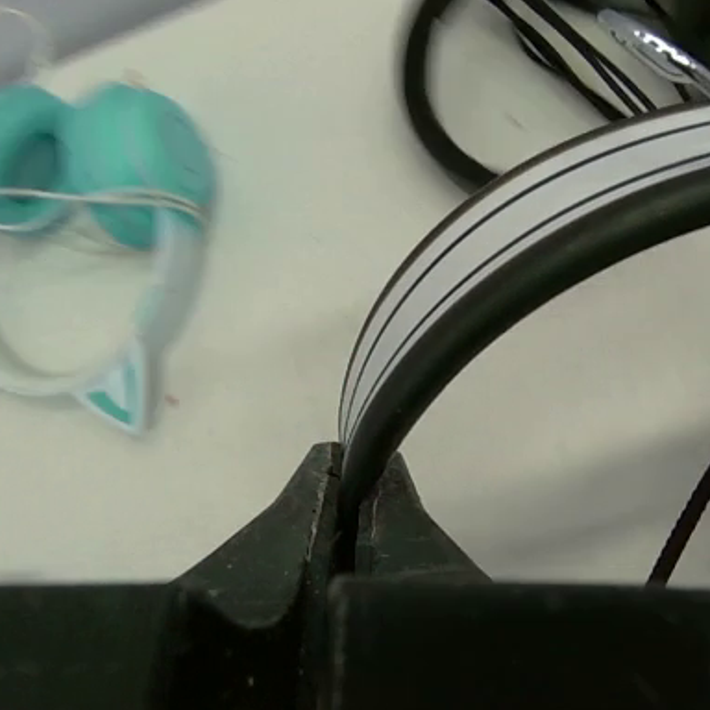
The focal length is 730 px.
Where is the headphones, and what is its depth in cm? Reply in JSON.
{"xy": [34, 159], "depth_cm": 43.6}
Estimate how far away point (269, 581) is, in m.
0.08
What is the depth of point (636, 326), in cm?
33.6
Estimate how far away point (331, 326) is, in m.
0.39
